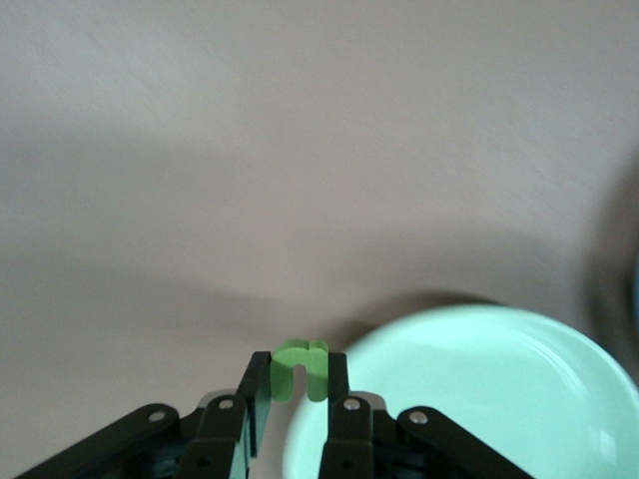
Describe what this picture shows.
A black gripper holds a small green arched piece above a pale surface, next to a round mint-green dish.
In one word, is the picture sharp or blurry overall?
Blurry
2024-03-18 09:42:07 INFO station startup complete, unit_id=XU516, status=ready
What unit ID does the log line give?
XU516
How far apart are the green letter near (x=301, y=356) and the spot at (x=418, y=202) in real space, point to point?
0.108 metres.
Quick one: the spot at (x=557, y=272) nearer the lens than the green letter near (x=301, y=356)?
No.
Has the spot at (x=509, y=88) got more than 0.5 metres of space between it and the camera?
No.
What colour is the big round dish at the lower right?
Pale mint green
